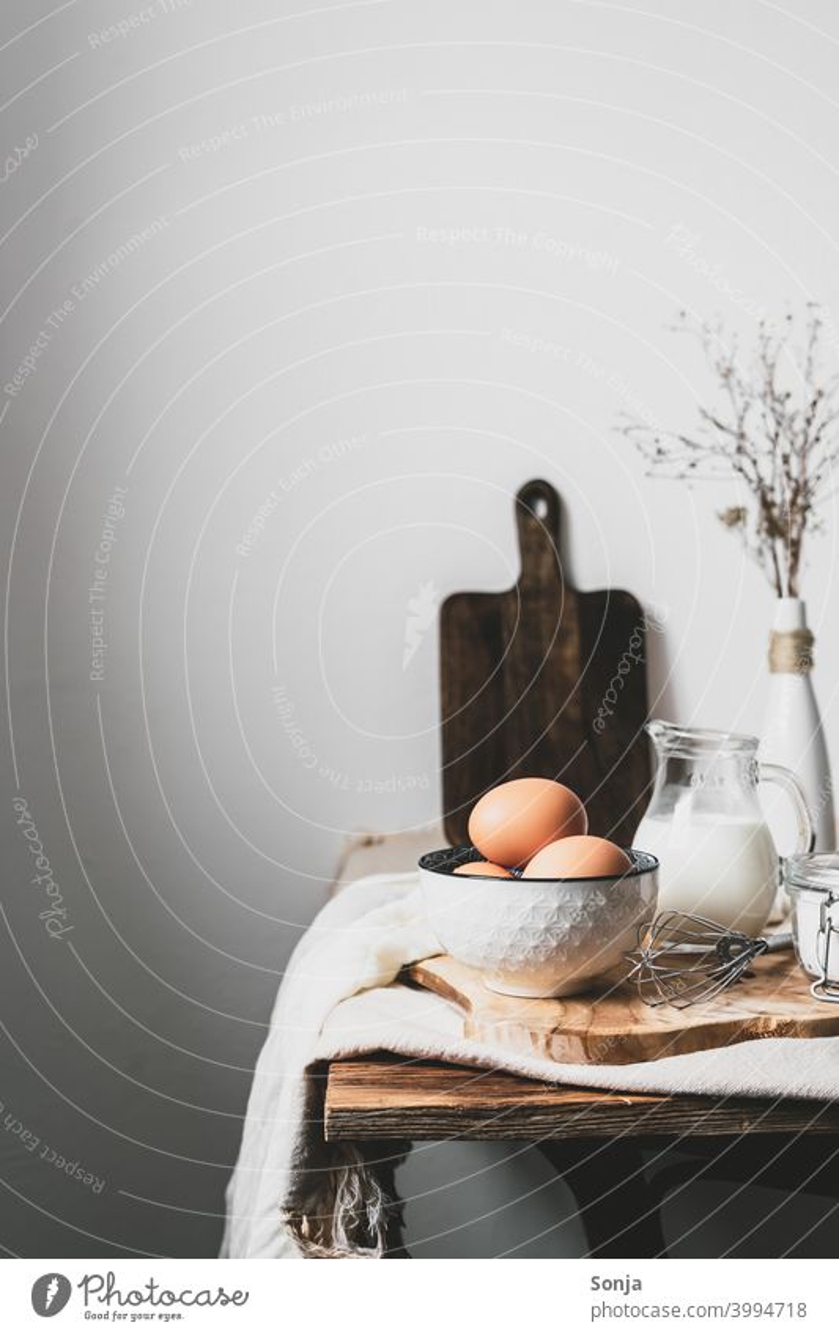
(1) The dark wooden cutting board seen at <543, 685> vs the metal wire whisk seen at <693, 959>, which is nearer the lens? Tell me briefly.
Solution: The metal wire whisk, by the look of it.
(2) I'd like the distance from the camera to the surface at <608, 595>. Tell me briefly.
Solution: 4.7 feet.
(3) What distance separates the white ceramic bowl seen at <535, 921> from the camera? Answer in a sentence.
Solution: It's 2.9 feet away.
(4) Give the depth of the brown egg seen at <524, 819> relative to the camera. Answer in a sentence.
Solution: It's roughly 3.1 feet from the lens.
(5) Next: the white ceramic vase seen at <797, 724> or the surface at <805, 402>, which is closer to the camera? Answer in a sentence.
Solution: The white ceramic vase seen at <797, 724> is the nearer one.
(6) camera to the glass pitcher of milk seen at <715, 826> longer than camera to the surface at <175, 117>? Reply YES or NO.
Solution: NO
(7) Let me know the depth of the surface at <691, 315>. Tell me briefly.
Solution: About 4.7 feet from the camera.
